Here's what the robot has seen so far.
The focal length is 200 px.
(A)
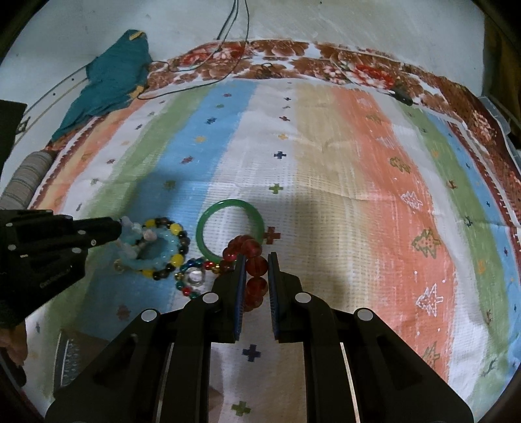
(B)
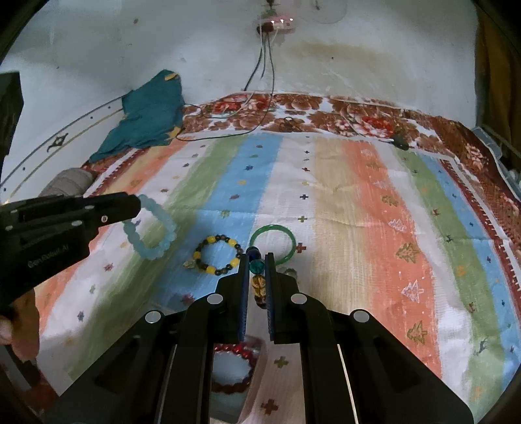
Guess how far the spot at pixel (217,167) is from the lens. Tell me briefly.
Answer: The depth of the spot at pixel (217,167) is 19.9 inches.
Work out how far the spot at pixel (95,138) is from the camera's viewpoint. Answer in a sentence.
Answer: The estimated depth of the spot at pixel (95,138) from the camera is 29.8 inches.
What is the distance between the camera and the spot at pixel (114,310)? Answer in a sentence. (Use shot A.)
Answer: Judging by eye, the spot at pixel (114,310) is 6.2 inches from the camera.
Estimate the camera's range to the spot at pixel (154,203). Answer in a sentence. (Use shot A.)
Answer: Measured from the camera, the spot at pixel (154,203) is 9.4 inches away.
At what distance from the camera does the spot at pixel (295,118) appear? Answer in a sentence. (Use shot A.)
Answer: The camera is separated from the spot at pixel (295,118) by 13.1 inches.
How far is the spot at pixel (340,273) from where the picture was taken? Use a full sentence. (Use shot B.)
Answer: The distance from the camera to the spot at pixel (340,273) comes out to 10.2 inches.
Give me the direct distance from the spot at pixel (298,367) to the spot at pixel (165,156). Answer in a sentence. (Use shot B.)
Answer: As the crow flies, the spot at pixel (298,367) to the spot at pixel (165,156) is 26.4 inches.
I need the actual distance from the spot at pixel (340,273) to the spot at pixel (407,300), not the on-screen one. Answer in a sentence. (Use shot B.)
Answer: Between the spot at pixel (340,273) and the spot at pixel (407,300), the distance is 4.6 inches.
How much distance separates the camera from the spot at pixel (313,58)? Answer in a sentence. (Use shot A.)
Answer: Measured from the camera, the spot at pixel (313,58) is 20.6 inches away.
